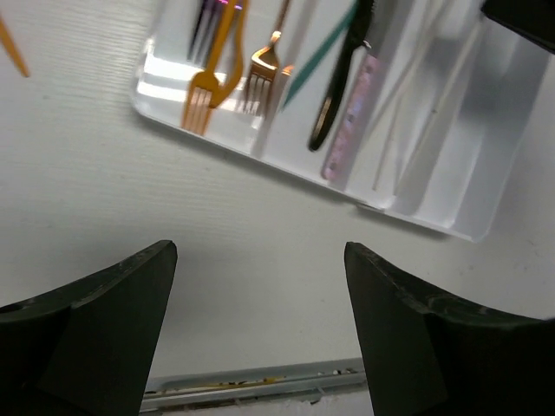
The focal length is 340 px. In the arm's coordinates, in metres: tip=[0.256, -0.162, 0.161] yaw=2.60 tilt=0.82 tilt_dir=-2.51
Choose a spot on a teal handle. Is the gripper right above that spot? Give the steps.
Teal handle: pixel (305, 73)
Where the gripper would land: (197, 206)
Offset right in the image ≈ 0.093 m
Offset up in the image ≈ 0.113 m
Image right, in the arm's axes = (cos(yaw), sin(yaw)) = (cos(2.60), sin(2.60)) = (-0.857, 0.516)
Image up, in the arm's axes = (-sin(yaw), cos(yaw)) = (-0.516, -0.857)
Move = offset right × image right + offset up × image up = 0.093 × (-0.857, 0.516) + 0.113 × (-0.516, -0.857) = (-0.138, -0.049) m
Goal = tip + move = (0.256, -0.162) + (-0.138, -0.049) = (0.118, -0.211) m
Distance to move = √((-0.138)² + (-0.049)²) = 0.146 m
Lined up (within 0.02 m)? 0.146 ≥ 0.02, so no
